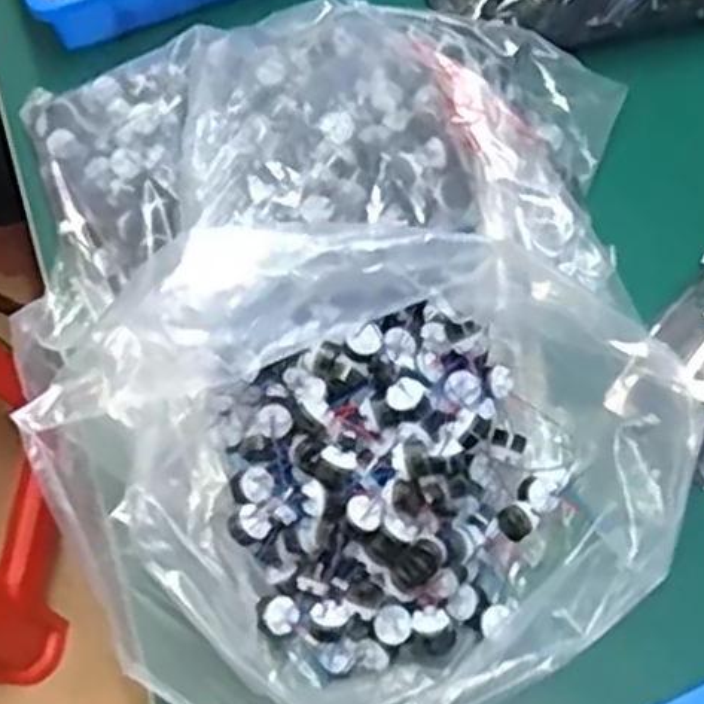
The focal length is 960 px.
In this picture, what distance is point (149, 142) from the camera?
678 mm

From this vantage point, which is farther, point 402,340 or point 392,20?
point 392,20

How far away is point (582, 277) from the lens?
603 mm

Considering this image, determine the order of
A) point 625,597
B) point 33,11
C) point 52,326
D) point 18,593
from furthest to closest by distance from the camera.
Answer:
point 18,593 → point 33,11 → point 52,326 → point 625,597

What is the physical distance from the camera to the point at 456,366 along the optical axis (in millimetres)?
582

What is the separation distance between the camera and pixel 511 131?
63.4 centimetres

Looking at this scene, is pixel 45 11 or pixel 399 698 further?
pixel 45 11

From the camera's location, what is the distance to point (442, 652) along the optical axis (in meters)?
0.568

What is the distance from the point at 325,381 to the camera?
581mm

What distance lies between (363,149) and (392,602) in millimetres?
294

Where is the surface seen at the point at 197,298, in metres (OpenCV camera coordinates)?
(-0.080, -0.028, 0.507)

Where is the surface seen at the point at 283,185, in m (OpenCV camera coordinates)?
(-0.038, -0.095, 0.548)

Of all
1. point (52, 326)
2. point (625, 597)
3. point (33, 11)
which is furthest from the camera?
point (33, 11)

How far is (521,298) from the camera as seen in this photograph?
1.986ft

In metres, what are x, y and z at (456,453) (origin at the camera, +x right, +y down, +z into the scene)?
(0.061, 0.059, 0.562)

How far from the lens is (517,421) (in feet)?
1.996

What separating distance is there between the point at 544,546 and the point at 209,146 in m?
0.319

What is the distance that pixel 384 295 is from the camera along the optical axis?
0.522 m

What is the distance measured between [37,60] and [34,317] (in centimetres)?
25.6

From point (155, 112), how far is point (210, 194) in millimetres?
170

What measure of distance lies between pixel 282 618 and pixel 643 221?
56.3 cm

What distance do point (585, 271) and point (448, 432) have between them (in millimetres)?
138

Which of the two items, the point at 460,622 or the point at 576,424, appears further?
the point at 576,424
